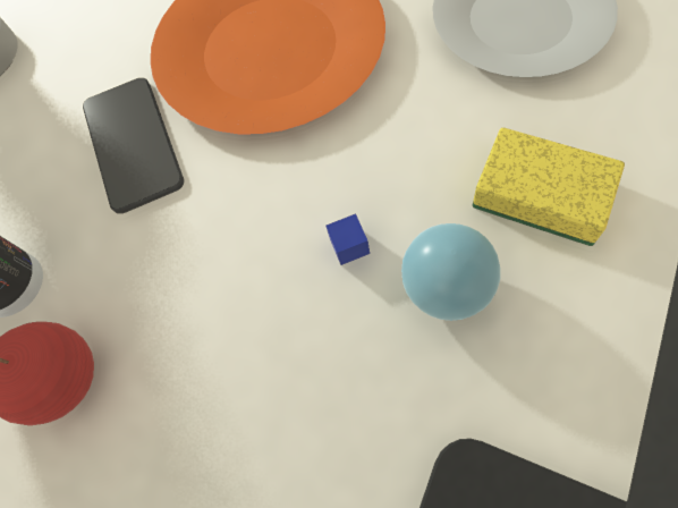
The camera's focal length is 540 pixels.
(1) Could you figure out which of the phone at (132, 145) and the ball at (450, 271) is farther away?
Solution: phone
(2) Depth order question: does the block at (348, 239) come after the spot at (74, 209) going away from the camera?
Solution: No.
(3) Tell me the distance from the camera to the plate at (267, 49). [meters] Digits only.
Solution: 0.557
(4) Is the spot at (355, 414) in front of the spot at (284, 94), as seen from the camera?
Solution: Yes.
